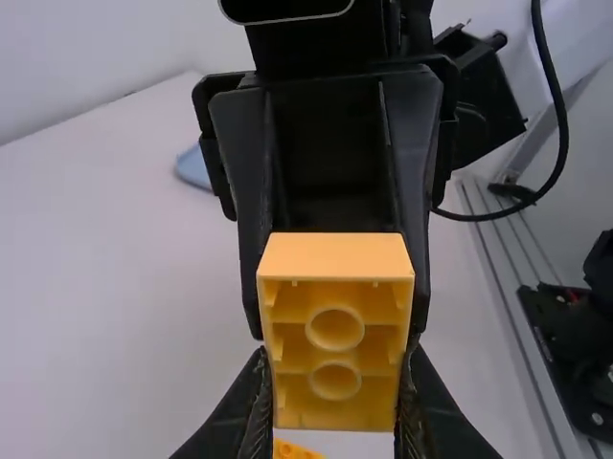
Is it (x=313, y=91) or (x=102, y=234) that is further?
(x=102, y=234)

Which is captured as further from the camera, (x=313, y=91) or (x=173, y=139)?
(x=173, y=139)

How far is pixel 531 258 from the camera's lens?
0.63m

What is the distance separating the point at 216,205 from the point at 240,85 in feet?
1.22

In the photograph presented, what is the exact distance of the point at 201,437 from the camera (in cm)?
5.7

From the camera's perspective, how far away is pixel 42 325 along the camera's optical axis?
29.3cm

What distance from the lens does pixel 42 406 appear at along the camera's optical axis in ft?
0.82

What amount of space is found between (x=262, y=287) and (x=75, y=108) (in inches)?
25.42

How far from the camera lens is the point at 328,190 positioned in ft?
0.49

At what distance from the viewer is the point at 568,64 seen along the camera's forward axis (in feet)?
0.69

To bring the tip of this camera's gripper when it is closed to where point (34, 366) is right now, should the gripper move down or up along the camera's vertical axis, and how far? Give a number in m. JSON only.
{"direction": "down", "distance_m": 0.062}

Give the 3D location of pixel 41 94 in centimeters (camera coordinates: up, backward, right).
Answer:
(18.9, -50.3, -37.1)

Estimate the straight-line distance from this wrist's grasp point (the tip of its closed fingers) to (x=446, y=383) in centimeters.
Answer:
34.5

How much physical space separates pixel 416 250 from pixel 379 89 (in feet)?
0.21

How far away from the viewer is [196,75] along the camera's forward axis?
0.85 meters

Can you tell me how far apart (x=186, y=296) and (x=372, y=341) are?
0.32 metres

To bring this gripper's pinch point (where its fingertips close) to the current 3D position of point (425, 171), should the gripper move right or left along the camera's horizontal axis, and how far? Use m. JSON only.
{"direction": "right", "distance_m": 0.030}

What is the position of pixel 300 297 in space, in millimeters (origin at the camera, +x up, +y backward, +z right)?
(-13, -77, -3)

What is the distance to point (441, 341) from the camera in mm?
434

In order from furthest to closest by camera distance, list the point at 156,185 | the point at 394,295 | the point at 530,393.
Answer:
the point at 156,185, the point at 530,393, the point at 394,295

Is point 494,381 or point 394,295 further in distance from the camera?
point 494,381

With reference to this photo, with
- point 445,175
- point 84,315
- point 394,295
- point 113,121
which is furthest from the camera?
point 113,121

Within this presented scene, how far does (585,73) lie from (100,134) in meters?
0.57

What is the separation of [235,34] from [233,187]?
33.34 inches

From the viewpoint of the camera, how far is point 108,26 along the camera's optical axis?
1.910 feet

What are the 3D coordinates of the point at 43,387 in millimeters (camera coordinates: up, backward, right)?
(-108, -259, -190)

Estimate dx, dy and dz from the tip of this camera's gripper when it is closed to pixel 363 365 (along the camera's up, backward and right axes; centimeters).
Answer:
(0.6, 1.4, 1.0)
